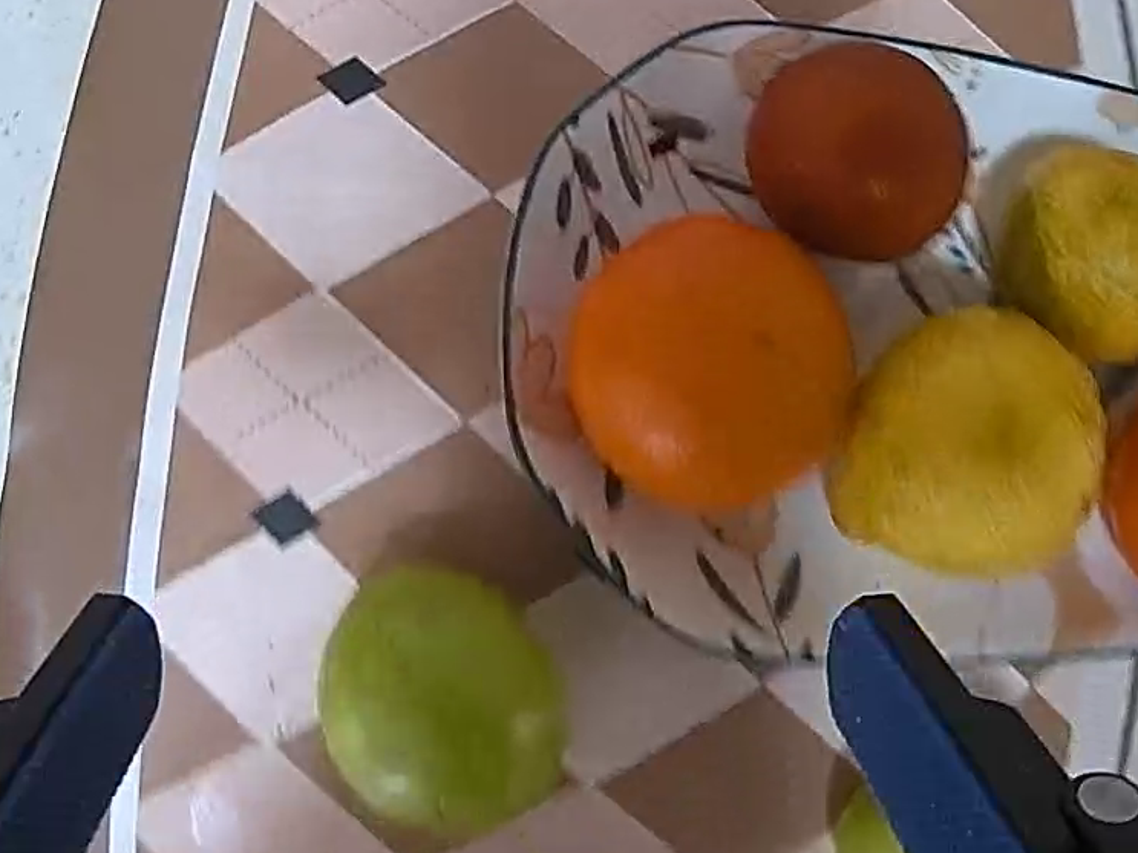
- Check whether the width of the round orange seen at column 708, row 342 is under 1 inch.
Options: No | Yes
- No
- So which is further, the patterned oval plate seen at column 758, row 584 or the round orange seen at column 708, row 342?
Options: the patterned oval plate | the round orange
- the patterned oval plate
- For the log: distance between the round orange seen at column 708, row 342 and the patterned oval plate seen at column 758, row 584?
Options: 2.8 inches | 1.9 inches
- 2.8 inches
